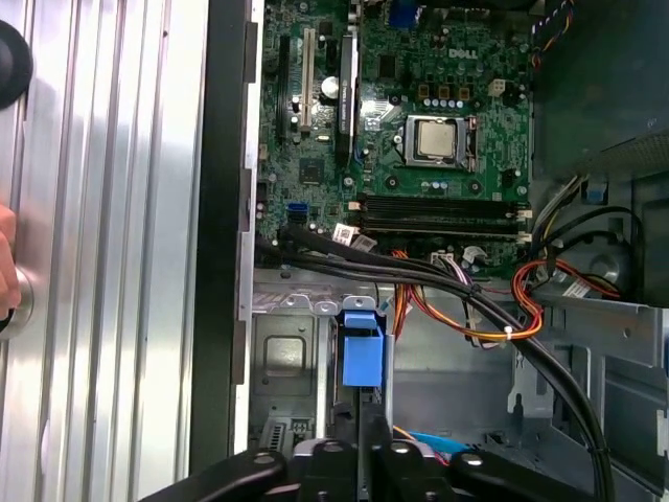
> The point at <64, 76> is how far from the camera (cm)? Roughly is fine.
37 centimetres
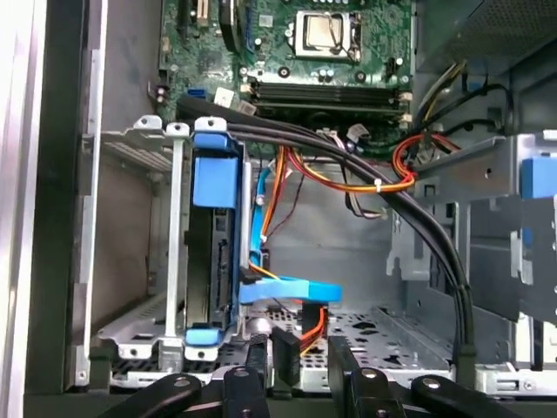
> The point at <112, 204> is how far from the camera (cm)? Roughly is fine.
25 centimetres
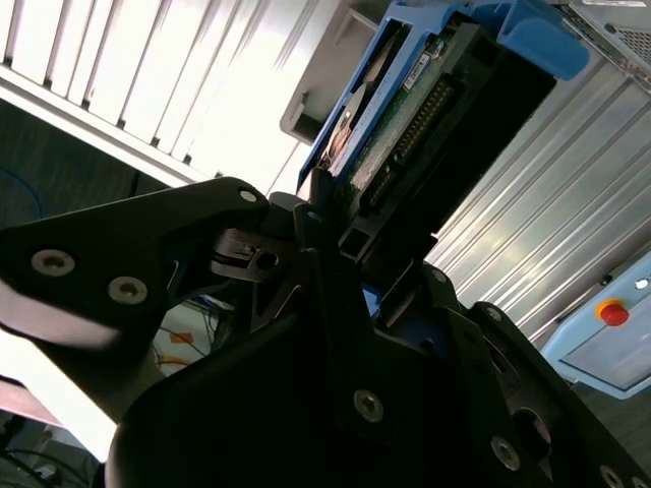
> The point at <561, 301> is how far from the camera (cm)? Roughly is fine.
57 centimetres
